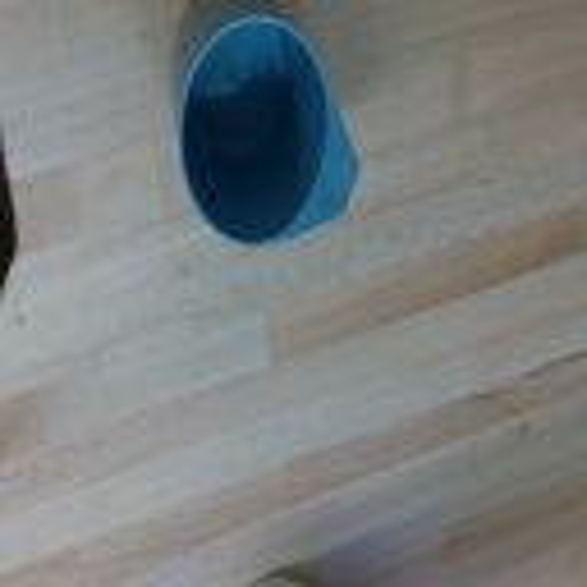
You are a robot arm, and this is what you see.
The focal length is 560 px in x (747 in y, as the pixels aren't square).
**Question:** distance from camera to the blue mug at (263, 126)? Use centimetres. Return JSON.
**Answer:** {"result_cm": 37.7}

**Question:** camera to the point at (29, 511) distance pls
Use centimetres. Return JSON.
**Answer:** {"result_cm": 43.2}

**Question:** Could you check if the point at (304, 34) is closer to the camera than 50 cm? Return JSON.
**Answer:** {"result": true}

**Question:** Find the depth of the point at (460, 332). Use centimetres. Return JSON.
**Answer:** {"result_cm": 47.2}

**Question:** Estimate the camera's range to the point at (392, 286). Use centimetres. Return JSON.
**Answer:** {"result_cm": 44.3}

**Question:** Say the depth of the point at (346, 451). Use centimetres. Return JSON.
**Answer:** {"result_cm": 48.6}

